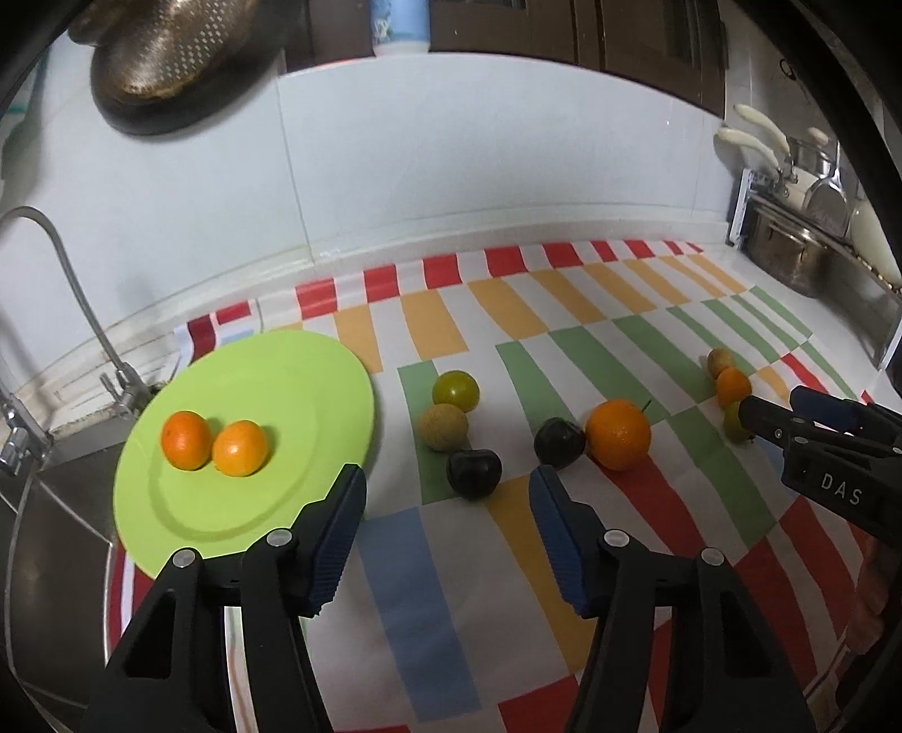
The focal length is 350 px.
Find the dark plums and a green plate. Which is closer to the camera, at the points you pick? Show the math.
Dark plums: at (474, 472), depth ≈ 16.6 cm
Green plate: at (316, 384), depth ≈ 23.4 cm
Depths: 16.6 < 23.4
Closer to the camera: dark plums
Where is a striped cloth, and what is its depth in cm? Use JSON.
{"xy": [429, 609], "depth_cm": 13.4}
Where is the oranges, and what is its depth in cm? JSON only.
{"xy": [240, 455], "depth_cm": 17.5}
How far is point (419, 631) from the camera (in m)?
0.13
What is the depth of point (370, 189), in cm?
30.2
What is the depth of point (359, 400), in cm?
21.0
